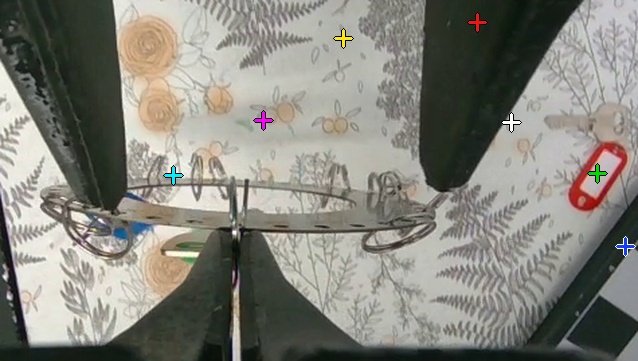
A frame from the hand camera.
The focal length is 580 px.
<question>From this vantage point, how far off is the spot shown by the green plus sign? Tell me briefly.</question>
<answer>Close to 41 cm.</answer>
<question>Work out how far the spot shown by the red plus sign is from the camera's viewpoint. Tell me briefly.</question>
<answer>9 cm or so.</answer>
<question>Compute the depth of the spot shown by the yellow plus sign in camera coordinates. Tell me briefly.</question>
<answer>Depth: 38 cm.</answer>
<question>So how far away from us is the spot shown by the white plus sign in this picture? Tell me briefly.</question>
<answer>It's about 40 cm away.</answer>
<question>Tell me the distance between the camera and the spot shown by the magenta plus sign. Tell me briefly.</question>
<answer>Its depth is about 38 cm.</answer>
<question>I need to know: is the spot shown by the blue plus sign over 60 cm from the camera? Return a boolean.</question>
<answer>False</answer>
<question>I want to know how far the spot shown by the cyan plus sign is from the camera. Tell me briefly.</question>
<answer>I'd say 38 cm.</answer>
